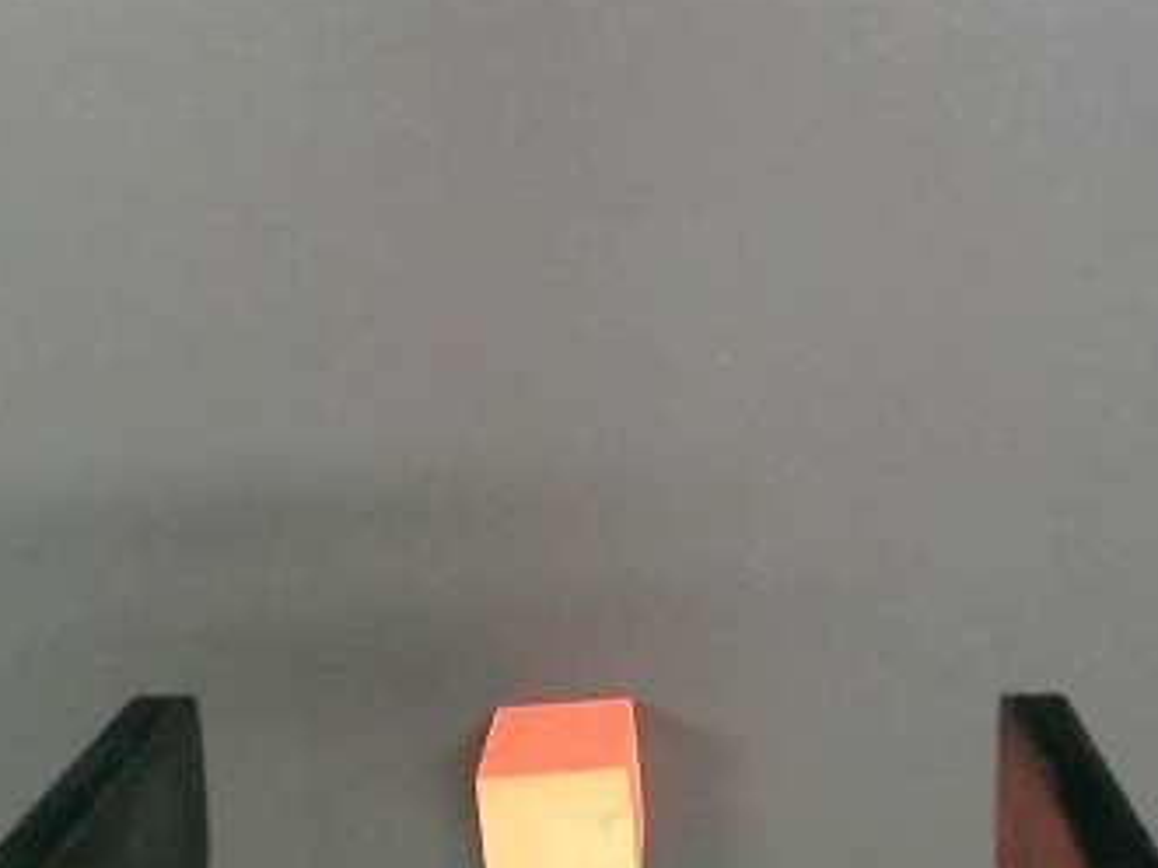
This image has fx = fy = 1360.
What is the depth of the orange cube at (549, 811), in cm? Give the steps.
Real size: about 6.6 cm
Edges: (478, 816), (646, 805)
Size in pixels = sqrt((646 - 478)^2 + (816 - 805)^2) = 168 px
Depth = focal length * real size / size in pixels = 1360 * 6.6 / 168 = 53.4 cm
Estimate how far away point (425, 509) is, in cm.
58.0
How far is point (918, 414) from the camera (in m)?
0.572
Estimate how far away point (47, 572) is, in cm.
58.6
